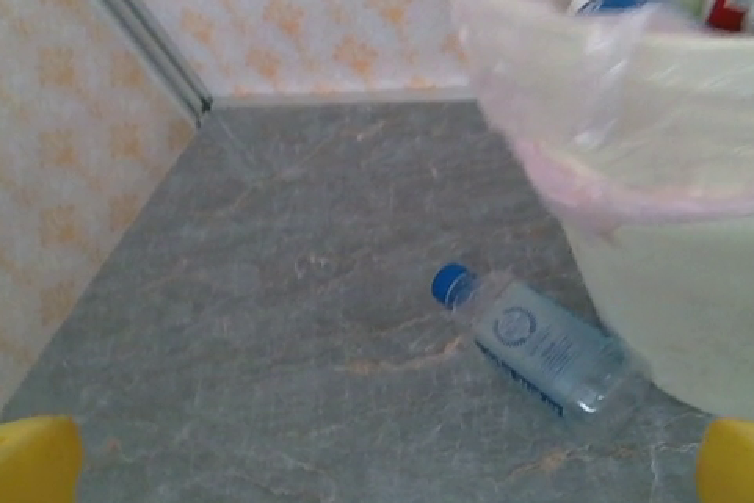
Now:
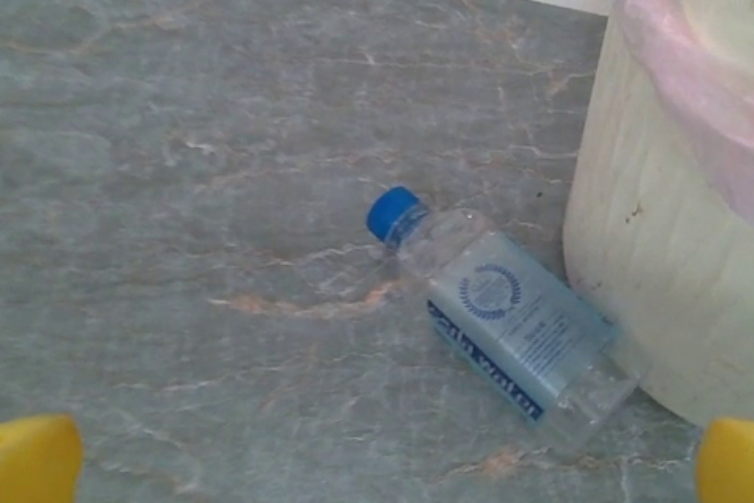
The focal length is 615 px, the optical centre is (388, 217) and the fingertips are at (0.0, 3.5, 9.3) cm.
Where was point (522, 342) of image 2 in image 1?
[540, 359]
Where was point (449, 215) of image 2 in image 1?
[487, 276]
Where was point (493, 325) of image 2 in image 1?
[518, 350]
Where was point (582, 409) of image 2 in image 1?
[587, 402]
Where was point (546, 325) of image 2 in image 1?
[556, 344]
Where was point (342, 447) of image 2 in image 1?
[434, 461]
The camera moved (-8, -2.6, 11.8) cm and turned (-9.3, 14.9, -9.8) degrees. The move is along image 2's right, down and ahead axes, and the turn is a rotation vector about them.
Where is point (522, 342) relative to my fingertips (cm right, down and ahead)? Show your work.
Match in image 1: (540, 359)
Lens distortion: small
Corrected for the turn = (540, 359) rotated by (9.3, -14.9, 9.8) degrees = (359, 264)
Shift in x = 359 - 522 = -163 px
Pixels from centre = 359 - 388 = -29 px
Depth = (focal length × move right - pixels from centre × move ahead) / shift = (615 × (-8) - (-29) × 11.8) / (-163) = (-4920 - (-342.2)) / (-163) = -4577.8 / (-163) = 28.1 cm
Right of the camera = (x - centre x) × depth / focal length = (522 - 388) × 28.1 / 615 = 6.1 cm
Down from the camera = (y - centre y) × depth / focal length = (342 - 217) × 28.1 / 615 = 5.7 cm
From the fingertips = (right, down, depth) - fingertips = (6.1, 5.7, 28.1) - (0.0, 3.5, 9.3) = (6.1, 2.2, 18.8) cm
Between the fingers? no
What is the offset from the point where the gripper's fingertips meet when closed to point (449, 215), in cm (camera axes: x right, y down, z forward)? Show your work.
Match in image 1: (487, 276)
Lens distortion: small
Corrected for the turn = (487, 276) rotated by (9.3, -14.9, 9.8) degrees = (324, 178)
Shift in x = 324 - 449 = -125 px
Pixels from centre = 324 - 388 = -64 px
Depth = (focal length × move right - pixels from centre × move ahead) / shift = (615 × (-8) - (-64) × 11.8) / (-125) = (-4920 - (-755.2)) / (-125) = -4164.8 / (-125) = 33.3 cm
Right of the camera = (x - centre x) × depth / focal length = (449 - 388) × 33.3 / 615 = 3.3 cm
Down from the camera = (y - centre y) × depth / focal length = (215 - 217) × 33.3 / 615 = -0.1 cm
From the fingertips = (right, down, depth) - fingertips = (3.3, -0.1, 33.3) - (0.0, 3.5, 9.3) = (3.3, -3.6, 24.0) cm
Between the fingers? no
